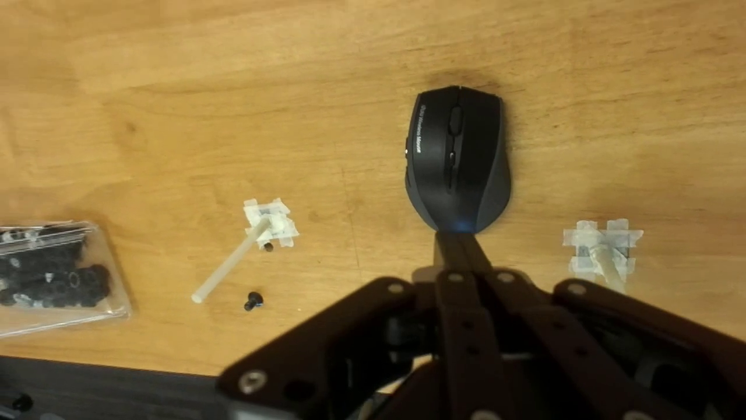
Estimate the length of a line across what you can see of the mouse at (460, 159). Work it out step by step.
Physical size ≈ 6.5 cm
Endpoints: (407, 161), (508, 159)
Size in pixels = √((508 − 407)² + (161 − 159)²) = 101 px
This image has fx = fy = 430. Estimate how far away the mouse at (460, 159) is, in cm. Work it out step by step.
Depth = focal length × physical size / size in pixels = 430 × 6.5 / 101 = 27.7 cm
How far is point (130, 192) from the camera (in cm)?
39.7
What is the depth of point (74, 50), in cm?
35.4
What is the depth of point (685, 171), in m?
0.265
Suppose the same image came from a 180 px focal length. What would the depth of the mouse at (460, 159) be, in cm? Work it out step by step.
Depth = focal length × physical size / size in pixels = 180 × 6.5 / 101 = 11.6 cm
